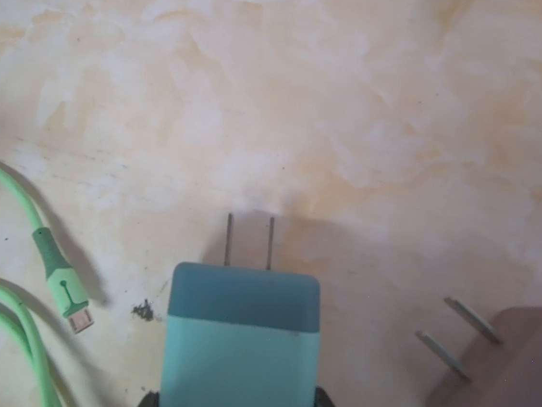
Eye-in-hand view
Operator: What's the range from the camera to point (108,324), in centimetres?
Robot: It's roughly 10.8 cm from the lens.
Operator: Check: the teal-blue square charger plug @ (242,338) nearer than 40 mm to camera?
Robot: No.
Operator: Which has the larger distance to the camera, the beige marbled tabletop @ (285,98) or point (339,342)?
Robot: I'd go with the beige marbled tabletop @ (285,98).
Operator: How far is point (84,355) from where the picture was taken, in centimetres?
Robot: It's roughly 10.5 cm from the lens.
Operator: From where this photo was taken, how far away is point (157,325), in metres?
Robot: Close to 0.108 m.
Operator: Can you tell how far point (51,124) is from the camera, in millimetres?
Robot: Depth: 125 mm.
